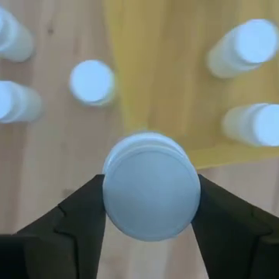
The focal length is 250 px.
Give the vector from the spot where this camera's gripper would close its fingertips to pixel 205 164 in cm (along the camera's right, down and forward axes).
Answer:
(6.8, 0.8, 17.0)

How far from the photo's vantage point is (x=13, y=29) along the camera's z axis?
22.5 cm

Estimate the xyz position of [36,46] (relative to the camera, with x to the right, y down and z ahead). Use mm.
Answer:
(-116, -105, 276)

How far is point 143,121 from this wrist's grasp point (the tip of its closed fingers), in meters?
0.179

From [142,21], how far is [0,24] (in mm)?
144

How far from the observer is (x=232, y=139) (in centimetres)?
27.8

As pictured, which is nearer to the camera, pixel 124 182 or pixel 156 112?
pixel 124 182

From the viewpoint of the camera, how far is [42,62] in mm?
277

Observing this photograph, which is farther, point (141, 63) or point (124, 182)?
point (141, 63)

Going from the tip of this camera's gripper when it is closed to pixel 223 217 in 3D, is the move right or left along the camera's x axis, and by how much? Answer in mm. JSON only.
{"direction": "right", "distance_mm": 21}

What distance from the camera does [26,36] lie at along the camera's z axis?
0.830 ft

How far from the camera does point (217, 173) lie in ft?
0.957

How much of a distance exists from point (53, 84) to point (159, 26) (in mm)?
134

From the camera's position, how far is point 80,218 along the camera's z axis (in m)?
0.065

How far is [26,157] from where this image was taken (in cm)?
28.4

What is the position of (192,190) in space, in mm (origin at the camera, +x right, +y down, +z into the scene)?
(19, 18, 91)

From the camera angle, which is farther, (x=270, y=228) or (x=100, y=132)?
(x=100, y=132)

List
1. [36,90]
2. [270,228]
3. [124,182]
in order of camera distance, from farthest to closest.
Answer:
1. [36,90]
2. [124,182]
3. [270,228]

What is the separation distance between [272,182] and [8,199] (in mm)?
307

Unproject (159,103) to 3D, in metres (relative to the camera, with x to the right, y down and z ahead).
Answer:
(0.022, -0.040, 0.284)

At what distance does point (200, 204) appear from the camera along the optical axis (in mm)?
89

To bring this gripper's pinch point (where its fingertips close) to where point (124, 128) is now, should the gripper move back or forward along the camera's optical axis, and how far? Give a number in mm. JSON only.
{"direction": "forward", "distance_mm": 175}

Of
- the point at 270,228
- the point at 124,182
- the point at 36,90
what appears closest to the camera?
the point at 270,228

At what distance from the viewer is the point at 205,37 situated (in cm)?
28.0

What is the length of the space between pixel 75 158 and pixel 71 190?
3.9cm

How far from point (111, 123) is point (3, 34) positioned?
135 mm

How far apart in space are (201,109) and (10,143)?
0.733 ft
